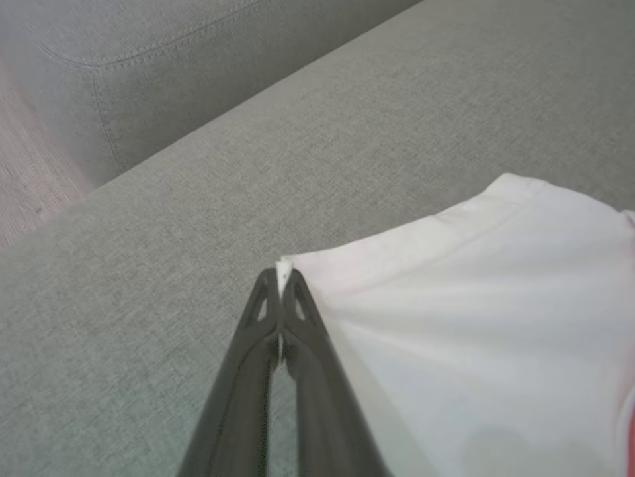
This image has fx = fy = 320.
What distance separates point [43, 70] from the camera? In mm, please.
268
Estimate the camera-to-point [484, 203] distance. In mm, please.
156
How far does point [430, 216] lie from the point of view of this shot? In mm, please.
152
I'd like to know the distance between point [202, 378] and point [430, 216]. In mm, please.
118
